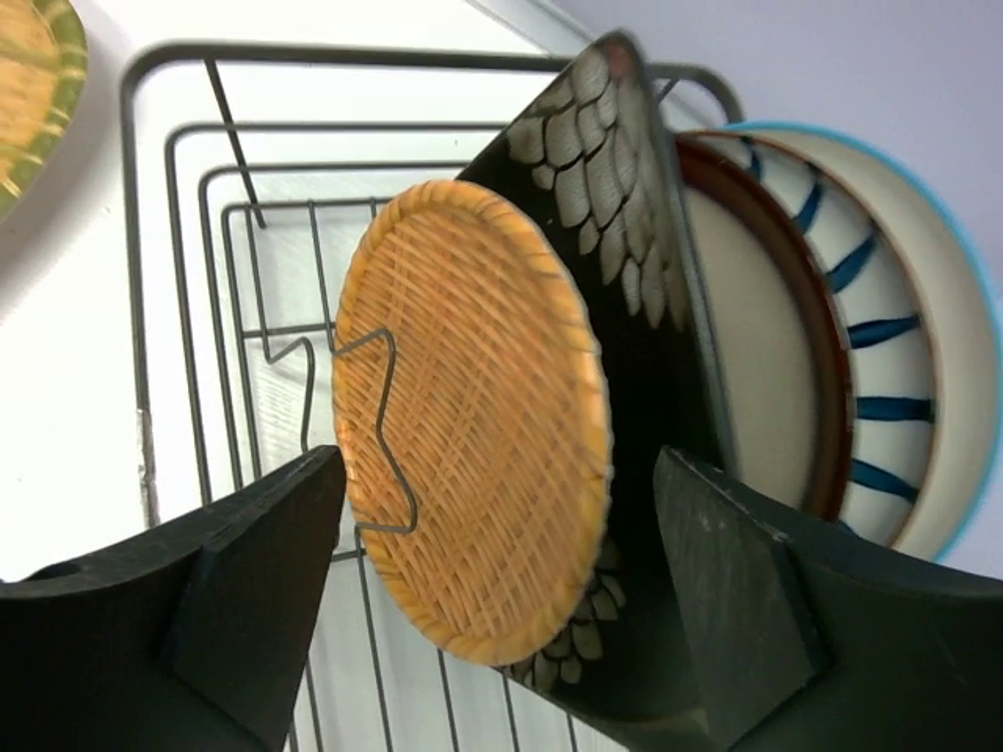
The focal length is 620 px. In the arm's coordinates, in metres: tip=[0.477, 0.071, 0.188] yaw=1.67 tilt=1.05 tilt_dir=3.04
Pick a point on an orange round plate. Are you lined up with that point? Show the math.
Orange round plate: pixel (472, 425)
Going straight down, the gripper lands at: (420, 466)
Gap right in the image: about 0.012 m
Gap up in the image: about 0.014 m
Image right, in the arm's axes = (cos(yaw), sin(yaw)) = (cos(1.67), sin(1.67)) = (-0.099, 0.995)
Image up, in the arm's axes = (-sin(yaw), cos(yaw)) = (-0.995, -0.099)
Move = gap right * image right + gap up * image up = 0.012 * (-0.099, 0.995) + 0.014 * (-0.995, -0.099) = (-0.015, 0.011) m
New position = tip + move = (0.477, 0.071) + (-0.015, 0.011) = (0.462, 0.082) m
Length of the move = sqrt((-0.015)^2 + 0.011^2) = 0.019 m
Lined up (within 0.02 m)? 0.019 < 0.02, so yes
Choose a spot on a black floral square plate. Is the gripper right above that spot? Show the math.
Black floral square plate: pixel (627, 235)
Going straight down, the gripper lands at: (420, 466)
Gap right in the image: about 0.036 m
Gap up in the image: about 0.060 m
Image right, in the arm's axes = (cos(yaw), sin(yaw)) = (cos(1.67), sin(1.67)) = (-0.099, 0.995)
Image up, in the arm's axes = (-sin(yaw), cos(yaw)) = (-0.995, -0.099)
Move = gap right * image right + gap up * image up = 0.036 * (-0.099, 0.995) + 0.060 * (-0.995, -0.099) = (-0.063, 0.030) m
New position = tip + move = (0.477, 0.071) + (-0.063, 0.030) = (0.414, 0.101) m
Length of the move = sqrt((-0.063)^2 + 0.030^2) = 0.070 m
Lined up (within 0.02 m)? 0.070 >= 0.02, so no
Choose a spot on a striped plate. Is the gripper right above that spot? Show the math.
Striped plate: pixel (894, 347)
Going straight down, the gripper lands at: (420, 466)
Gap right in the image: about 0.130 m
Gap up in the image: about 0.035 m
Image right, in the arm's axes = (cos(yaw), sin(yaw)) = (cos(1.67), sin(1.67)) = (-0.099, 0.995)
Image up, in the arm's axes = (-sin(yaw), cos(yaw)) = (-0.995, -0.099)
Move = gap right * image right + gap up * image up = 0.130 * (-0.099, 0.995) + 0.035 * (-0.995, -0.099) = (-0.048, 0.126) m
New position = tip + move = (0.477, 0.071) + (-0.048, 0.126) = (0.429, 0.197) m
Length of the move = sqrt((-0.048)^2 + 0.126^2) = 0.135 m
Lined up (within 0.02 m)? 0.135 >= 0.02, so no
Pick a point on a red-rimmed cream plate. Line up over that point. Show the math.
Red-rimmed cream plate: pixel (768, 361)
Going straight down, the gripper lands at: (420, 466)
Gap right in the image: about 0.084 m
Gap up in the image: about 0.029 m
Image right, in the arm's axes = (cos(yaw), sin(yaw)) = (cos(1.67), sin(1.67)) = (-0.099, 0.995)
Image up, in the arm's axes = (-sin(yaw), cos(yaw)) = (-0.995, -0.099)
Move = gap right * image right + gap up * image up = 0.084 * (-0.099, 0.995) + 0.029 * (-0.995, -0.099) = (-0.037, 0.081) m
New position = tip + move = (0.477, 0.071) + (-0.037, 0.081) = (0.440, 0.152) m
Length of the move = sqrt((-0.037)^2 + 0.081^2) = 0.089 m
Lined up already (within 0.02 m)? 0.089 >= 0.02, so no
